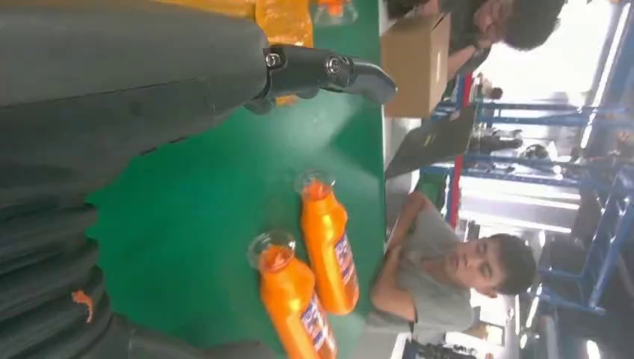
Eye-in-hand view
Prompt: Check: pixel (398, 317) nearer than 68 centimetres to camera?
Response: no

Prompt: how far away is pixel (518, 281) from the camera in this shot
I need it in cm. Digits only.
Response: 82.8

Prompt: What distance is pixel (434, 222) from the camera at? I need it in cm. Digits only.
Response: 115.3

Prompt: Please report the distance between the lens and pixel (461, 310). I need it in cm. Digits only.
Response: 90.1

Prompt: Can you tell how far pixel (412, 250) is from the camera? I need it in cm. Digits only.
Response: 107.9

Prompt: So how far away from us is pixel (273, 33) in this picture? I need it in cm. Digits only.
Response: 38.9

